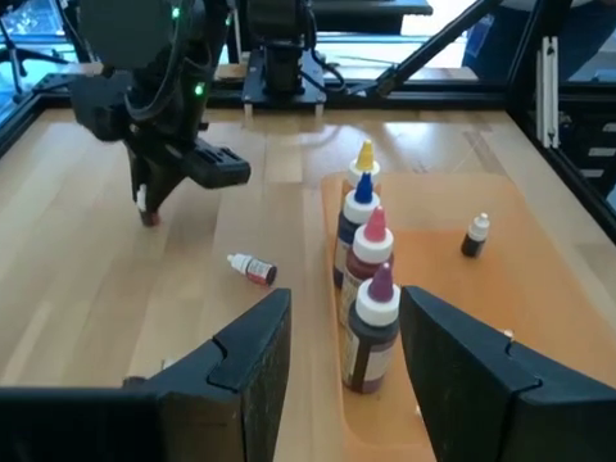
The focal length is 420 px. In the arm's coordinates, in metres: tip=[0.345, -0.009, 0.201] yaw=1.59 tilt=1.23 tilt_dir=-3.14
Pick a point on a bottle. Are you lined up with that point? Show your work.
Bottle: pixel (371, 333)
Where the gripper would land if lowered straight down: below the picture
Offset right in the picture ≈ 0.038 m
Offset up in the picture ≈ 0.088 m
Picture right, in the arm's axes = (cos(yaw), sin(yaw)) = (cos(1.59), sin(1.59)) = (-0.019, 1.000)
Picture up, in the arm's axes = (-sin(yaw), cos(yaw)) = (-1.000, -0.019)
Move = offset right × picture right + offset up × picture up = 0.038 × (-0.019, 1.000) + 0.088 × (-1.000, -0.019) = (-0.089, 0.036) m
Goal = tip + move = (0.345, -0.009) + (-0.089, 0.036) = (0.256, 0.027) m
Distance to move = √((-0.089)² + 0.036²) = 0.096 m
Lined up (within 0.02 m)? 0.096 ≥ 0.02, so no
